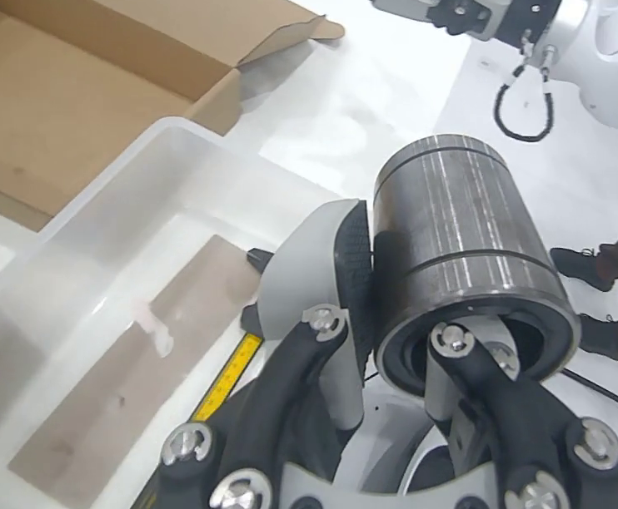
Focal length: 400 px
<question>Say how far the point at (37, 392) is from the cylinder at (458, 227). [cm] Digits only.</question>
<answer>32.1</answer>
<question>Say how far the point at (124, 261) is from the point at (154, 7). [cm] Digits only.</question>
<answer>28.0</answer>
<question>Say how far the point at (8, 187) is from the point at (30, 351). [cm] Digits only.</question>
<answer>15.9</answer>
